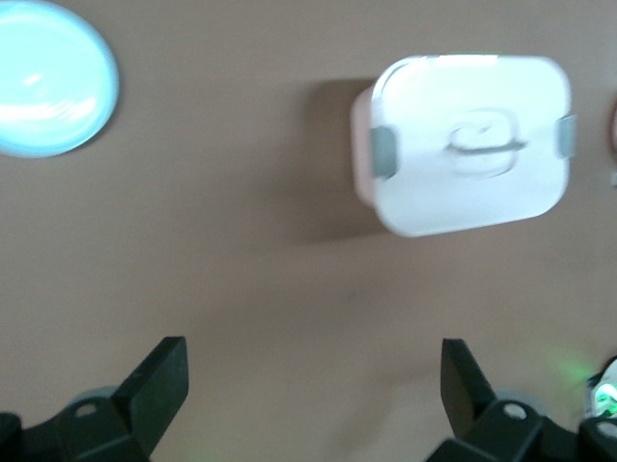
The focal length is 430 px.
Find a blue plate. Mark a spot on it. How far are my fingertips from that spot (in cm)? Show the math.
Where the fingertips would meet: pixel (313, 362), depth ≈ 16.4 cm
Blue plate: pixel (49, 67), depth ≈ 54.2 cm
Forward = object depth - fingertip depth = 54.2 - 16.4 = 37.8 cm
Right of the fingertips ≈ -35.9 cm
Down from the fingertips ≈ -23.0 cm
Distance = √(forward² + right² + down²) = √(37.8² + (-35.9)² + (-23.0)²) = 57.0 cm
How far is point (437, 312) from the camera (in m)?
0.805
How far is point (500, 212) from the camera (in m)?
0.638
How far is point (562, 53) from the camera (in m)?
0.838
